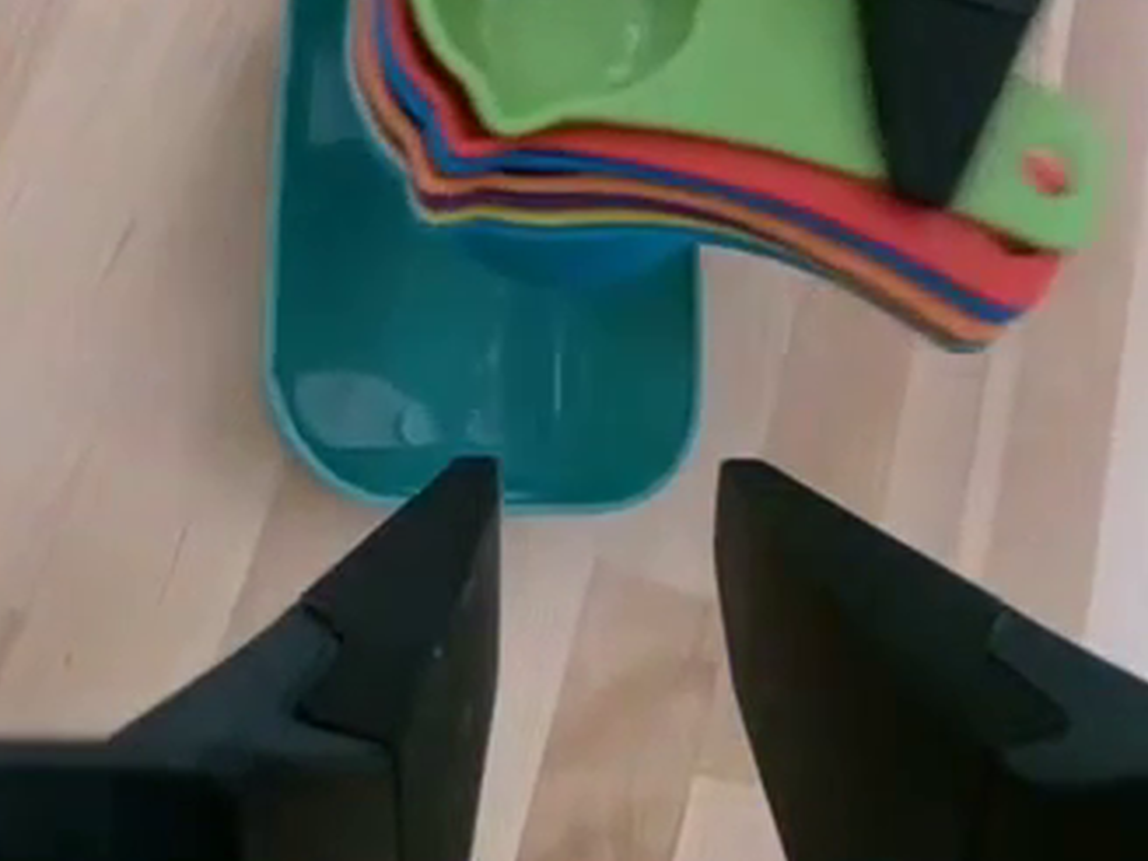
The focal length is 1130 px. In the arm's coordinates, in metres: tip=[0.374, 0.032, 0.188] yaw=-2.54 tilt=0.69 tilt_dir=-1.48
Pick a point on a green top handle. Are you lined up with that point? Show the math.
Green top handle: pixel (1030, 155)
Spot straight below the gripper: (254, 545)
Gap right in the picture ~ 0.106 m
Gap up in the picture ~ 0.066 m
Picture right, in the arm's axes = (cos(yaw), sin(yaw)) = (cos(-2.54), sin(-2.54)) = (-0.824, -0.566)
Picture up, in the arm's axes = (-sin(yaw), cos(yaw)) = (0.566, -0.824)
Move = gap right * picture right + gap up * picture up = 0.106 * (-0.824, -0.566) + 0.066 * (0.566, -0.824) = (-0.050, -0.114) m
New position = tip + move = (0.374, 0.032) + (-0.050, -0.114) = (0.324, -0.082) m
Distance to move = sqrt((-0.050)**2 + (-0.114)**2) = 0.124 m
Lined up (within 0.02 m)? 0.124 >= 0.02, so no
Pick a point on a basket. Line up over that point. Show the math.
Basket: pixel (432, 383)
Spot straight below the gripper: (254, 545)
Gap right in the picture ~ 0.045 m
Gap up in the picture ~ 0.044 m
Picture right, in the arm's axes = (cos(yaw), sin(yaw)) = (cos(-2.54), sin(-2.54)) = (-0.824, -0.566)
Picture up, in the arm's axes = (-sin(yaw), cos(yaw)) = (0.566, -0.824)
Move = gap right * picture right + gap up * picture up = 0.045 * (-0.824, -0.566) + 0.044 * (0.566, -0.824) = (-0.012, -0.062) m
New position = tip + move = (0.374, 0.032) + (-0.012, -0.062) = (0.362, -0.030) m
Distance to move = sqrt((-0.012)**2 + (-0.062)**2) = 0.063 m
Lined up before the move (within 0.02 m)? 0.063 >= 0.02, so no
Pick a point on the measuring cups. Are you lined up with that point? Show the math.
Measuring cups: pixel (575, 15)
Spot straight below the gripper: (254, 545)
Gap right in the picture ~ 0.032 m
Gap up in the picture ~ 0.094 m
Picture right, in the arm's axes = (cos(yaw), sin(yaw)) = (cos(-2.54), sin(-2.54)) = (-0.824, -0.566)
Picture up, in the arm's axes = (-sin(yaw), cos(yaw)) = (0.566, -0.824)
Move = gap right * picture right + gap up * picture up = 0.032 * (-0.824, -0.566) + 0.094 * (0.566, -0.824) = (0.027, -0.096) m
New position = tip + move = (0.374, 0.032) + (0.027, -0.096) = (0.401, -0.064) m
Distance to move = sqrt(0.027**2 + (-0.096)**2) = 0.100 m
Lined up (within 0.02 m)? 0.100 >= 0.02, so no
